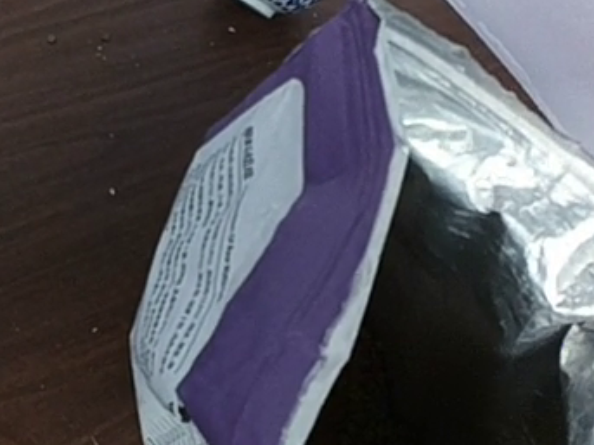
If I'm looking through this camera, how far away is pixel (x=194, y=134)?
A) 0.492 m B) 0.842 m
A
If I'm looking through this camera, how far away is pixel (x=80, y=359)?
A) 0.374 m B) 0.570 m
A
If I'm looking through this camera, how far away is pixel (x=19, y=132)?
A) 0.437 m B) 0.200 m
A
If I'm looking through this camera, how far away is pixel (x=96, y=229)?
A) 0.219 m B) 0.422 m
B
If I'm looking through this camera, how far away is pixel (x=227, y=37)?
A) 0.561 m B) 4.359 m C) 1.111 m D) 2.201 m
A
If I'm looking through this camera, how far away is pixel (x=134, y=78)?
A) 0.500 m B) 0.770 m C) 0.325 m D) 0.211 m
A
